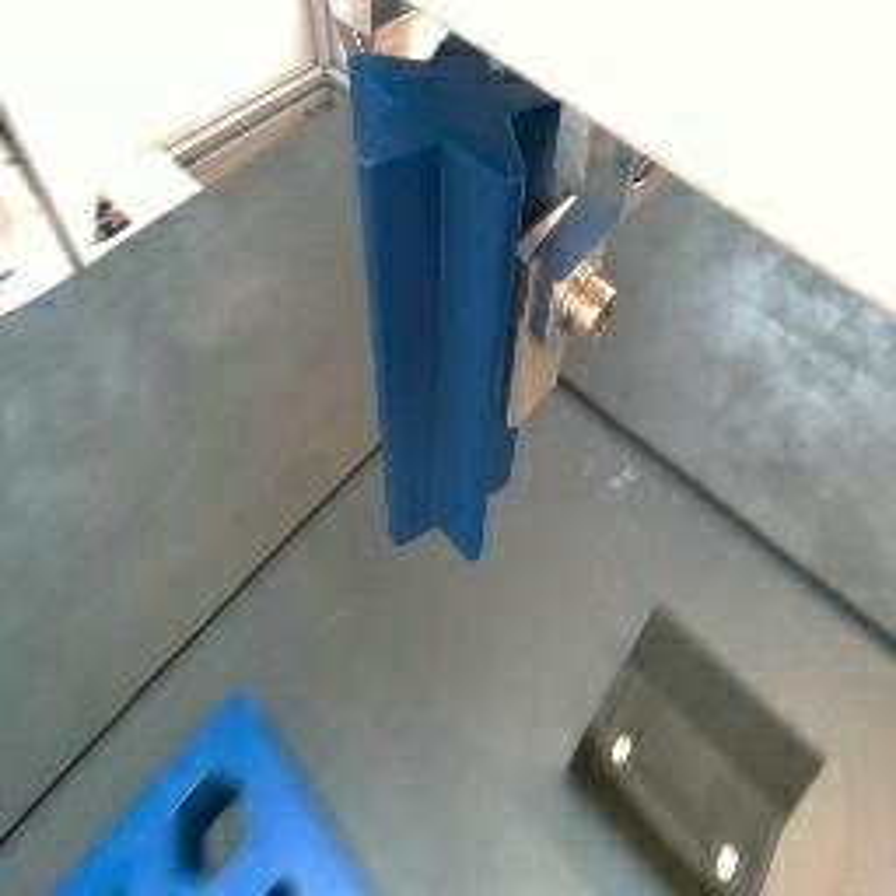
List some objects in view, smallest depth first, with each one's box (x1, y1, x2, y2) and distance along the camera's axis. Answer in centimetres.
blue board with holes: [350, 52, 560, 560]; 9.2 cm
blue board with holes: [52, 693, 368, 896]; 30.7 cm
grey metal angle bracket: [570, 609, 822, 896]; 37.0 cm

